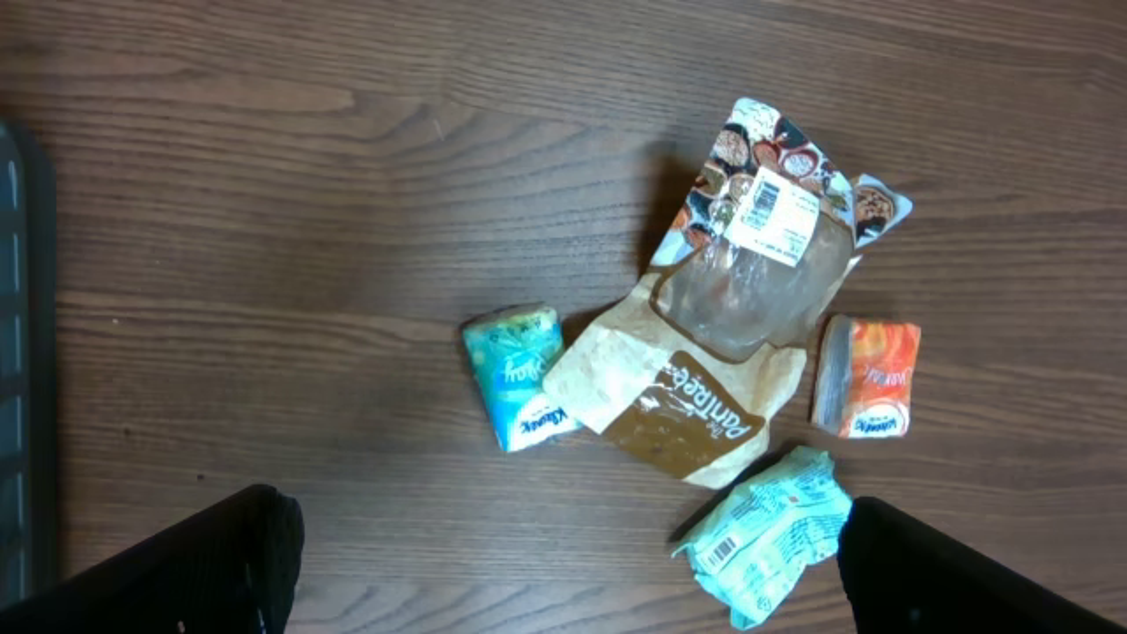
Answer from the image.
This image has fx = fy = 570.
Query: How long is the packet near 765,536 from one end to the other, in cm? Format: JSON
Result: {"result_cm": 10.7}
Query: How far away does the white barcode label near 768,229 sit from the point where this was shot, in cm? Format: JSON
Result: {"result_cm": 29.7}
Query: Could you tell me the width of the packet near 765,536, in cm? Format: JSON
Result: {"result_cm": 6.9}
